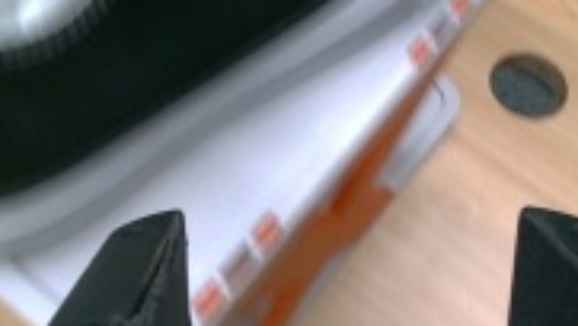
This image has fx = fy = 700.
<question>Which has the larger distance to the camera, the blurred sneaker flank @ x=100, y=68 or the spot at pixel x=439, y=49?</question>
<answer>the spot at pixel x=439, y=49</answer>
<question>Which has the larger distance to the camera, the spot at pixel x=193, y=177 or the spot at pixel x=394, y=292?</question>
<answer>the spot at pixel x=394, y=292</answer>
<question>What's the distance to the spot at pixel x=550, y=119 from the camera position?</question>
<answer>0.43 m</answer>
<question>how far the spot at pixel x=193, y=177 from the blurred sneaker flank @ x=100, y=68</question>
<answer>0.04 m</answer>
